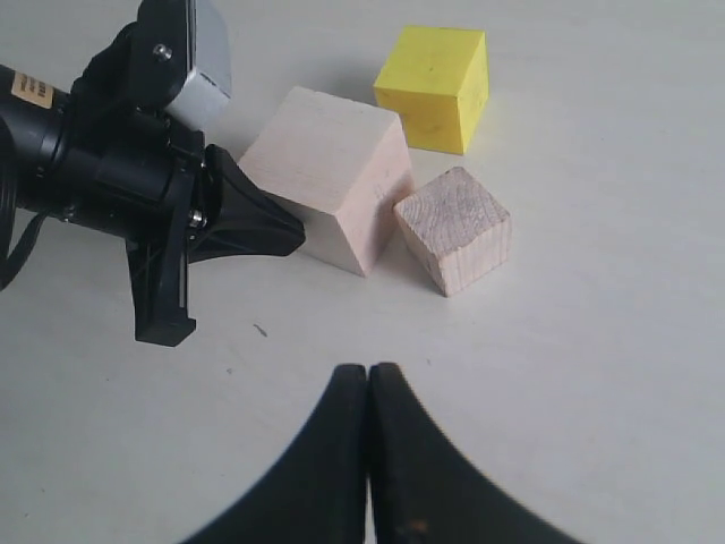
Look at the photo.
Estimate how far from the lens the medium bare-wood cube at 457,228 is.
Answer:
12.6 inches.
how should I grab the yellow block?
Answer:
grip opposite side faces, clear of its neighbours
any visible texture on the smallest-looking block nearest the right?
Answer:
Its top face shows streaky wood grain.
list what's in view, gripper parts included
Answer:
three cubes, black robot hand, dark gripper fingers, pale tabletop
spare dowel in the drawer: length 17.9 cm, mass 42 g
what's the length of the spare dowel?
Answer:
17.9 cm
